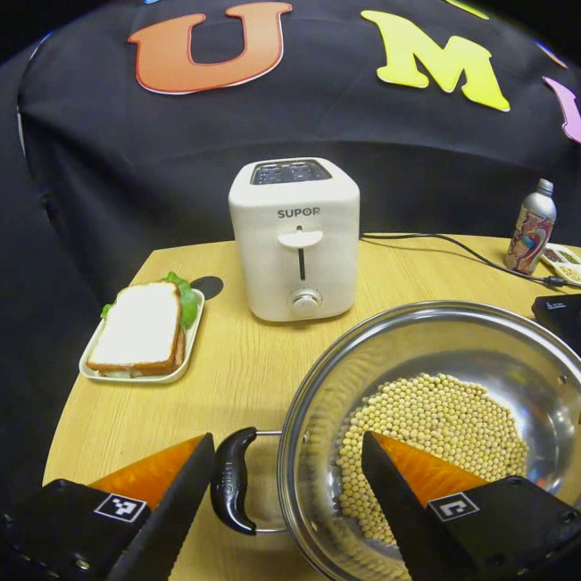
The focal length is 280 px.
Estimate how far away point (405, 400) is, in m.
0.214
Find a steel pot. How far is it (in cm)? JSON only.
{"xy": [533, 365], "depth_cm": 17.7}
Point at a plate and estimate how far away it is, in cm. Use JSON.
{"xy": [189, 342], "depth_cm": 27.6}
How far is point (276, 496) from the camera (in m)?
0.168
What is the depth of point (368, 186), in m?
0.466
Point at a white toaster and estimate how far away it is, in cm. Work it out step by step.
Position in the image: (297, 236)
Edges: (236, 244), (358, 232)
Size in pixels = √((358 − 236)² + (244 − 232)²) = 123 px
Physical size ≈ 10.7 cm
Depth = focal length × physical size ÷ size in pixels = 280 × 10.7 ÷ 123 = 24.4 cm
